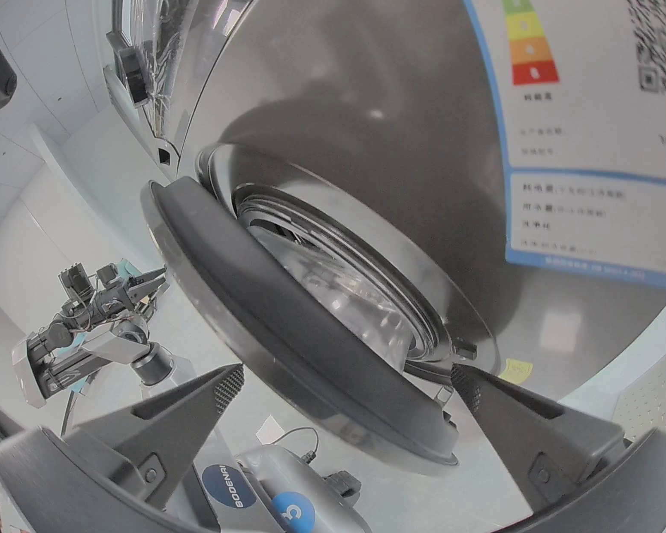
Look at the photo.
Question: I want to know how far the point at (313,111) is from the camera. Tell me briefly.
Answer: The estimated depth of the point at (313,111) from the camera is 6.1 cm.

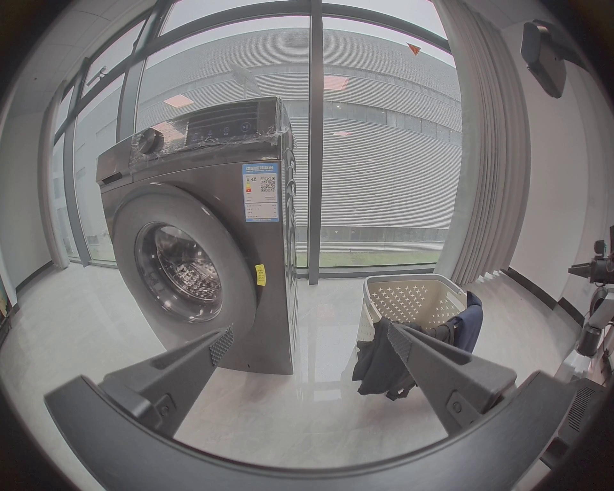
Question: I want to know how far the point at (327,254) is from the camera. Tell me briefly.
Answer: The estimated depth of the point at (327,254) from the camera is 121.9 cm.

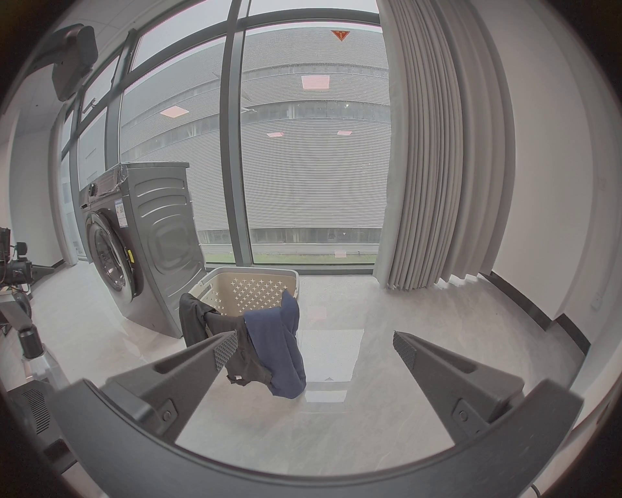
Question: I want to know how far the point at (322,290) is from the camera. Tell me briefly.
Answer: The estimated depth of the point at (322,290) from the camera is 108.5 cm.

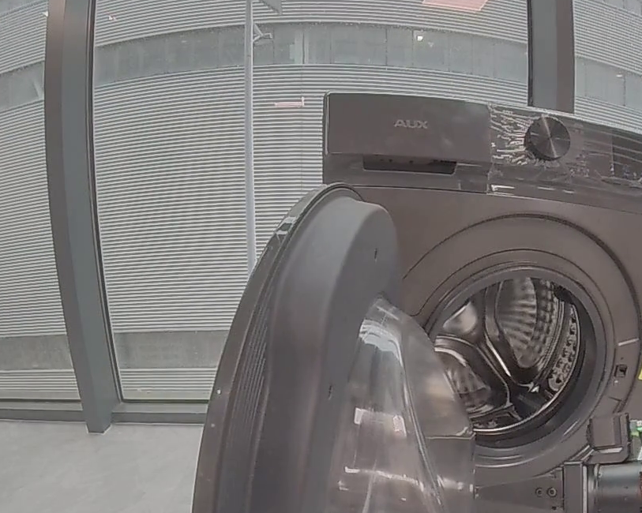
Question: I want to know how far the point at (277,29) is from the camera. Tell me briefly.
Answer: The estimated depth of the point at (277,29) from the camera is 124.1 cm.

